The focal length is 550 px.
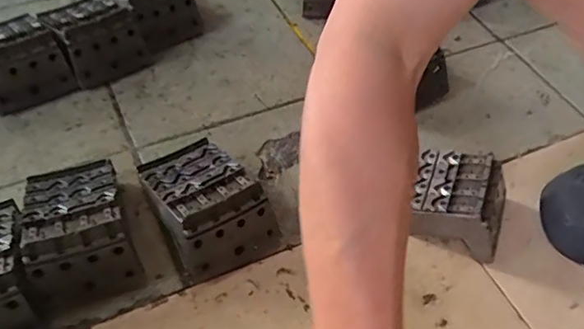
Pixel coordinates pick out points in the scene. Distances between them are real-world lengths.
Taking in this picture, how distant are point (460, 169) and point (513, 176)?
0.107 meters

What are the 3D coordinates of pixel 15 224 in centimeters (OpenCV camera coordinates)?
(-23.6, 5.1, 47.6)

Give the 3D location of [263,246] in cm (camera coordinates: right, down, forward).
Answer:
(-2.6, 7.7, 52.1)

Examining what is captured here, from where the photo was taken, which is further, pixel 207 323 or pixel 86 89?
pixel 86 89

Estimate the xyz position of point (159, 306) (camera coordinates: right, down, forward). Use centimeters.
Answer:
(-11.7, 12.5, 49.2)

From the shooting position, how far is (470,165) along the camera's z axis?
1.759 feet

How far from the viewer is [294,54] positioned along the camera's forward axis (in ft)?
2.333

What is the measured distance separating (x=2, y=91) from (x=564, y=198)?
591 millimetres

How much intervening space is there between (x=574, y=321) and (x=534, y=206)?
0.128 meters

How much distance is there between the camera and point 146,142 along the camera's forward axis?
60.6 centimetres

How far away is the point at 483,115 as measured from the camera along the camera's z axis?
66.6cm

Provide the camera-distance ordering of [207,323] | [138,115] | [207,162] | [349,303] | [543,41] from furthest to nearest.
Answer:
1. [543,41]
2. [138,115]
3. [207,162]
4. [207,323]
5. [349,303]

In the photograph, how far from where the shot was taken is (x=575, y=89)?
71.1 centimetres

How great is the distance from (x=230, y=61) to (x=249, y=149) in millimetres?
147

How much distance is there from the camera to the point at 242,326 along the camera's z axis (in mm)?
484

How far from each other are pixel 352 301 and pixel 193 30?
0.501 meters

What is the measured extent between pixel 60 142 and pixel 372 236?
0.412 m

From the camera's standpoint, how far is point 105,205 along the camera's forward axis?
487mm

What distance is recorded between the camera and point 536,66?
2.415 feet

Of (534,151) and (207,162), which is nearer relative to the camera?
(207,162)

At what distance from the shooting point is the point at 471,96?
0.687m

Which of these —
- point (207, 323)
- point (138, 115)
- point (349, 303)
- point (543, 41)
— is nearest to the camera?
point (349, 303)

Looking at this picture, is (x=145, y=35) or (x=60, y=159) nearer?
(x=60, y=159)
